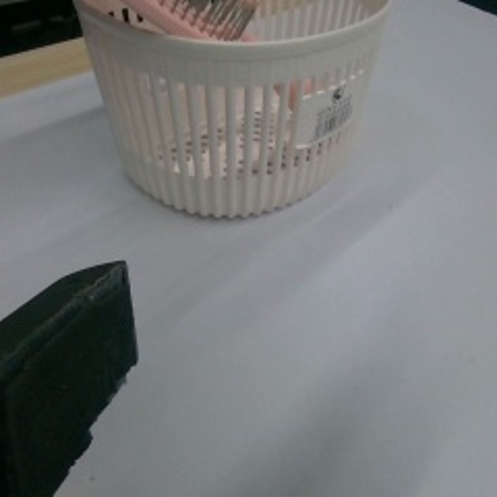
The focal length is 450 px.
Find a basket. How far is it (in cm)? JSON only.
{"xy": [237, 114], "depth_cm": 19.9}
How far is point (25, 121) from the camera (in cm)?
28.7
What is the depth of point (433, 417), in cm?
18.9
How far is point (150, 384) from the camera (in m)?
0.183
